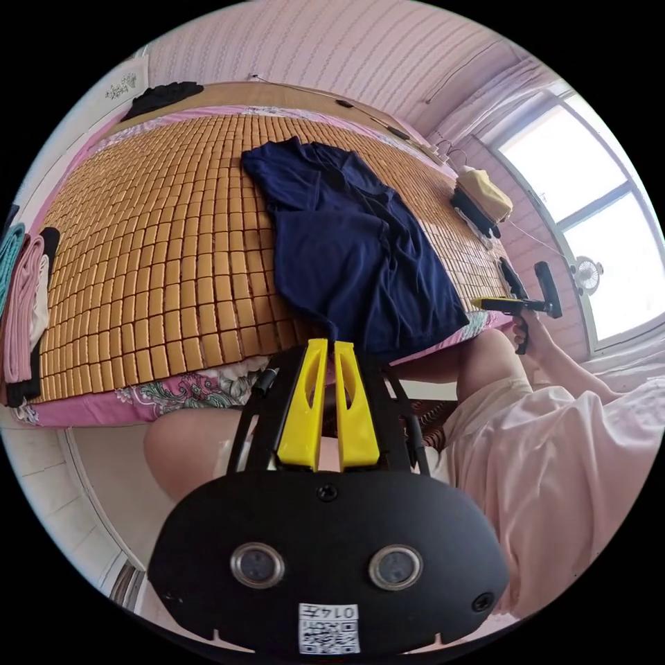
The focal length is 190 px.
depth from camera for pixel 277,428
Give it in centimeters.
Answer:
Close to 6.7 centimeters.
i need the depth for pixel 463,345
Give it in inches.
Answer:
Looks like 18.6 inches.
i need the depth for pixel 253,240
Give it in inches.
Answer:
I'd estimate 9.4 inches.
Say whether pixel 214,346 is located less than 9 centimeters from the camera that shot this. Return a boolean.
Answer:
false
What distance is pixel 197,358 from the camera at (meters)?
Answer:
0.181 meters or so.
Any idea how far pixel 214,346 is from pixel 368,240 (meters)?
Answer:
Roughly 0.287 meters in a straight line.
